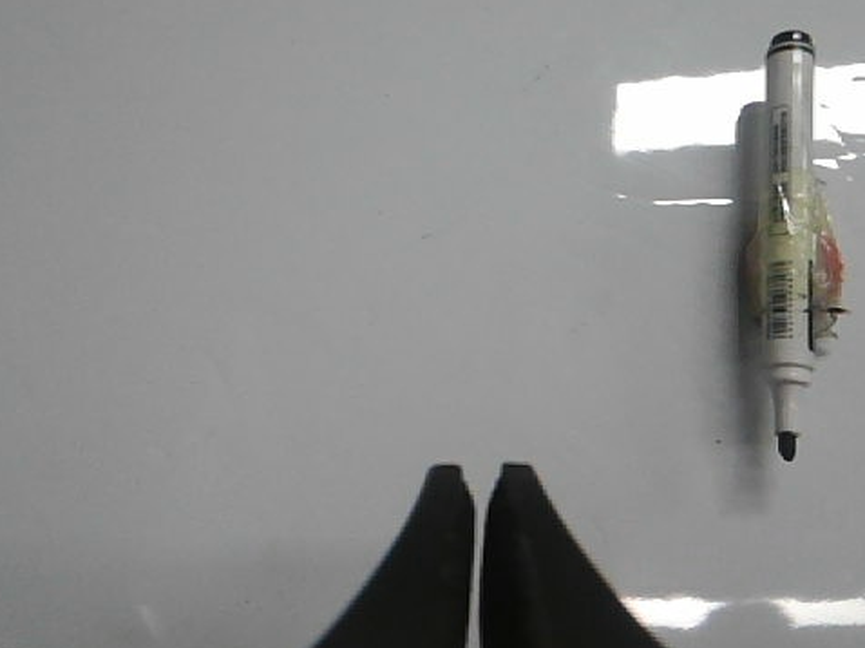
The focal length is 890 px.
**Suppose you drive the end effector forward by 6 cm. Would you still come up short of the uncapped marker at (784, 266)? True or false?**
true

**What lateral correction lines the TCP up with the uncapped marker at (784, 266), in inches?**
3.5 right

